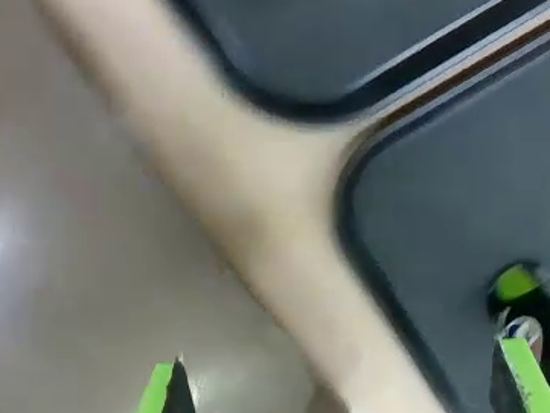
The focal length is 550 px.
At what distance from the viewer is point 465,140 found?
29.9cm

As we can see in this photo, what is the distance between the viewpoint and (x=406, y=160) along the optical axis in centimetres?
30.4

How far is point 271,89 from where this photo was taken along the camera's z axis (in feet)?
0.94

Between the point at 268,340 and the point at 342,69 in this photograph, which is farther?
the point at 268,340

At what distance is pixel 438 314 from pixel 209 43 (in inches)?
8.64

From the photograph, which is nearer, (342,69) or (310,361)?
(342,69)

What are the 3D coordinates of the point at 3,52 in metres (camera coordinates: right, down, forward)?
(-0.153, -0.087, 0.277)

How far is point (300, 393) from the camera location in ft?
1.20

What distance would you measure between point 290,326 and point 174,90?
16.4 centimetres

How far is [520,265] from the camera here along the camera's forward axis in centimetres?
32.7

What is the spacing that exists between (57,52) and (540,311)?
0.30 meters

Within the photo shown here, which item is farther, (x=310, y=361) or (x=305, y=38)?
(x=310, y=361)

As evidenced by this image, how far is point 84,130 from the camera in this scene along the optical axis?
0.29m

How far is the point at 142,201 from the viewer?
311mm

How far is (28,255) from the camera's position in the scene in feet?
1.06

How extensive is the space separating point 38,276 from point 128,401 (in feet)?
0.37

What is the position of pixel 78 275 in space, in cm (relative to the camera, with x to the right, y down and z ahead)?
(-12.4, 4.2, 32.9)

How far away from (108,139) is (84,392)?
0.620ft

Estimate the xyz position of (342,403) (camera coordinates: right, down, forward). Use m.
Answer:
(0.043, 0.130, 0.345)

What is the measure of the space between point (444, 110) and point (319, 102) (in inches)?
2.76

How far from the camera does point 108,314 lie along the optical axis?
34.0 cm
